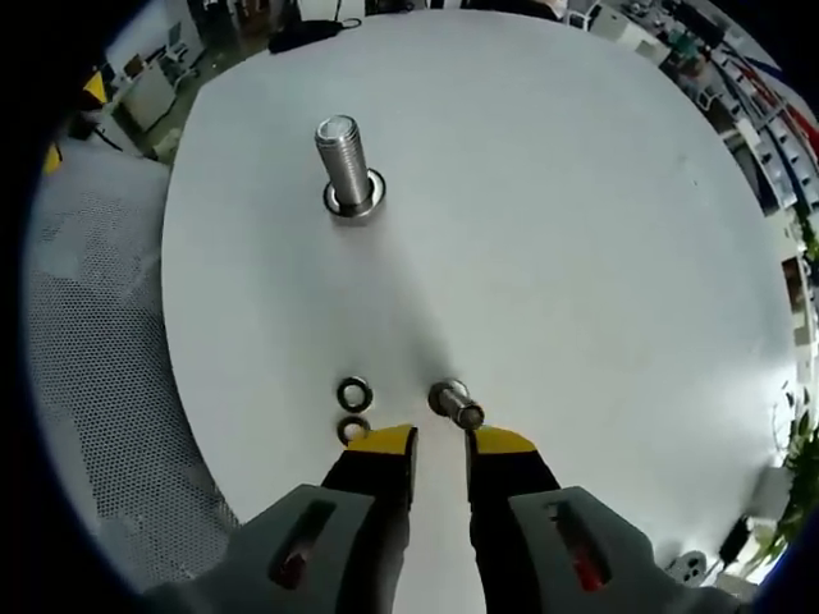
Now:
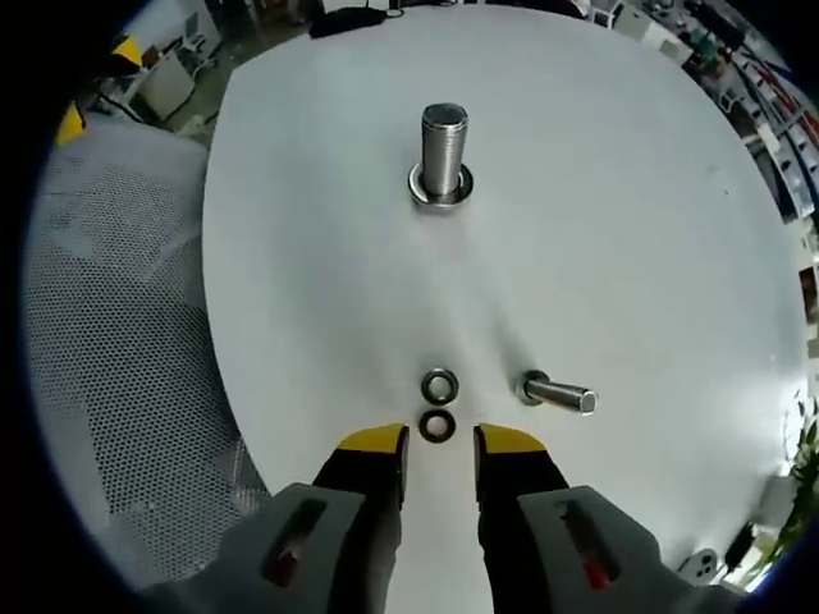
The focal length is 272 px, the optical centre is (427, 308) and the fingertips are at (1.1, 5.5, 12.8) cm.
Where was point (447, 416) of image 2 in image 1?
[362, 423]
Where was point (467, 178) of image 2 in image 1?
[379, 187]
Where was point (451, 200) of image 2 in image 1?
[363, 209]
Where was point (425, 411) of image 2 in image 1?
[342, 418]
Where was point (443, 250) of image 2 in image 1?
[361, 259]
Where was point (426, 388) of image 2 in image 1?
[342, 395]
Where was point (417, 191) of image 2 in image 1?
[332, 202]
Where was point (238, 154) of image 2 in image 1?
[197, 172]
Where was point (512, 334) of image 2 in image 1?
[430, 341]
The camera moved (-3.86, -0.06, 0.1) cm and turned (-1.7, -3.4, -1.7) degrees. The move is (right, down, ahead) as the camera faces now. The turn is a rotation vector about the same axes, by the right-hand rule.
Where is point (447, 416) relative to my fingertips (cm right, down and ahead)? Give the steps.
In image 1: (362, 423)
Lens distortion: too large to triangulate
Depth by eye ≈ 13.6 cm
Right of the camera ≈ 1.0 cm
Down from the camera ≈ 5.7 cm
From the fingertips = (right, down, depth) - fingertips = (1.0, 5.7, 13.6) - (1.1, 5.5, 12.8) = (-0.1, 0.2, 0.8) cm
Would the fingertips close on that exact spot? maybe
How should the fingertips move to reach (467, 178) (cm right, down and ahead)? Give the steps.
In image 1: (379, 187)
Lens distortion: too large to triangulate
Depth by eye ≈ 14.3 cm
Right of the camera ≈ 2.3 cm
Down from the camera ≈ -7.5 cm
From the fingertips = (right, down, depth) - fingertips = (2.3, -7.5, 14.3) - (1.1, 5.5, 12.8) = (1.2, -13.0, 1.5) cm
Would the fingertips close on that exact spot? no
